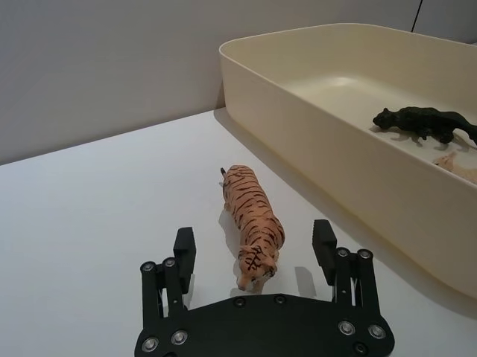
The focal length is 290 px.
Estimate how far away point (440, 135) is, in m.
0.32
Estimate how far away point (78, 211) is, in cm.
22.7
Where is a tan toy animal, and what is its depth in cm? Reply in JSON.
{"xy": [262, 234], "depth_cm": 17.1}
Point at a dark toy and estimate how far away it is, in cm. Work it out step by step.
Location: (426, 122)
Endpoints: (423, 139), (429, 108)
Size in the image = sqrt((429 - 423)^2 + (139 - 108)^2) = 32 px
True size: about 3.4 cm
Distance = focal length * true size / size in the image = 290 * 3.4 / 32 = 30.8 cm
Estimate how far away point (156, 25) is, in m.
0.28
